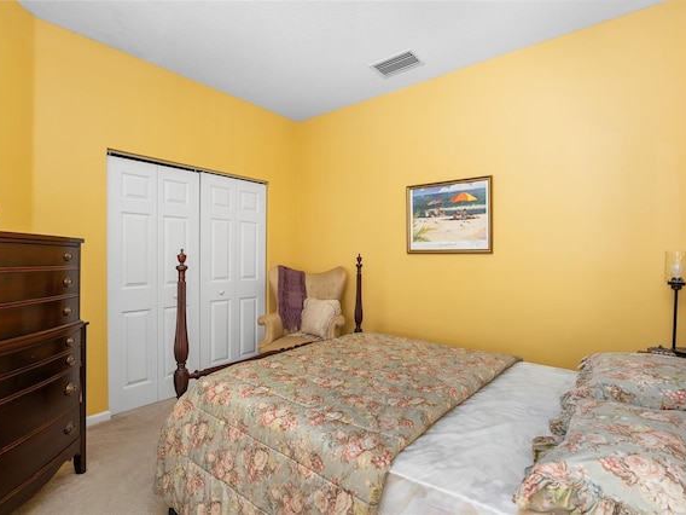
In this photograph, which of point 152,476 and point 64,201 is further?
point 64,201

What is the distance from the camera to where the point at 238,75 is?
3.33 meters

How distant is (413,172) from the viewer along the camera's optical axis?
3.47 metres

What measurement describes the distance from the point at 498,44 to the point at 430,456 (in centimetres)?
295

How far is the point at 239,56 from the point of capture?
3.01 meters

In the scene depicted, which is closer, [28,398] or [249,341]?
[28,398]

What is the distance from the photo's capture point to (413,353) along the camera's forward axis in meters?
2.28

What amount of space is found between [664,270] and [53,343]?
3.53 m

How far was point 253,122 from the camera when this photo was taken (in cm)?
396

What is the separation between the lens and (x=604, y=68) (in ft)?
8.26

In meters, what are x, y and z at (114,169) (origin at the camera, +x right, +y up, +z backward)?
(-1.85, 0.71, -3.01)

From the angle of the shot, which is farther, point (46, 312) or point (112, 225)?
point (112, 225)

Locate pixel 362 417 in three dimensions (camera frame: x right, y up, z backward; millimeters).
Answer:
(75, -590, -1350)

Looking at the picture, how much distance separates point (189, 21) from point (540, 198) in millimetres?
2848

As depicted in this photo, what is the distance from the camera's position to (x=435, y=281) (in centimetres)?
334

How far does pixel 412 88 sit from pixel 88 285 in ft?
10.6

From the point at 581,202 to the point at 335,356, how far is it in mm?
2052

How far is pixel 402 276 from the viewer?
354 cm

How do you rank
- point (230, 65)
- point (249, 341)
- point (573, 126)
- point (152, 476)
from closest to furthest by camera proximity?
point (152, 476) → point (573, 126) → point (230, 65) → point (249, 341)

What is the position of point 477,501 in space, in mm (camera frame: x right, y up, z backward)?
(362, -653, -976)

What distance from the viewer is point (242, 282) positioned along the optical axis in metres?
3.92

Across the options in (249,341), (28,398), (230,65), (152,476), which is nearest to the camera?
(28,398)

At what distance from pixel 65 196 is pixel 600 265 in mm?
3867
